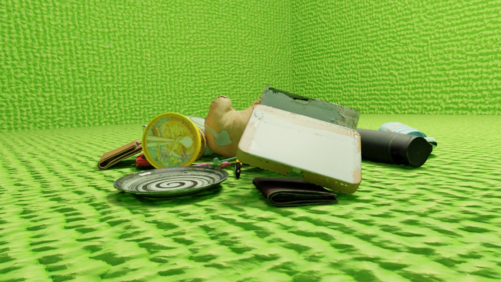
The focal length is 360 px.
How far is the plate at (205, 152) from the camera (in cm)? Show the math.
Edges: (142, 128), (212, 153)
Actual span ≈ 19.3 cm
Span in the image = √((212 − 142)² + (153 − 128)²) = 74 px
Depth = focal length × actual span / span in the image = 360 × 19.3 / 74 = 93.9 cm
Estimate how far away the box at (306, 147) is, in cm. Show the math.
Edges: (239, 140), (361, 177)
Actual span ≈ 21.4 cm
Span in the image = √((361 − 239)² + (177 − 140)²) = 127 px
Depth = focal length × actual span / span in the image = 360 × 21.4 / 127 = 60.7 cm
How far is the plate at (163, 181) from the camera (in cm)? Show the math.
Edges: (113, 186), (228, 176)
Actual span ≈ 18.3 cm
Span in the image = √((228 − 113)² + (186 − 176)²) = 115 px
Depth = focal length × actual span / span in the image = 360 × 18.3 / 115 = 57.3 cm
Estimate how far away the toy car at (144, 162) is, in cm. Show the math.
Edges: (135, 167), (154, 167)
Actual span ≈ 4.1 cm
Span in the image = 154 − 135 = 19 px
Depth = focal length × actual span / span in the image = 360 × 4.1 / 19 = 77.7 cm
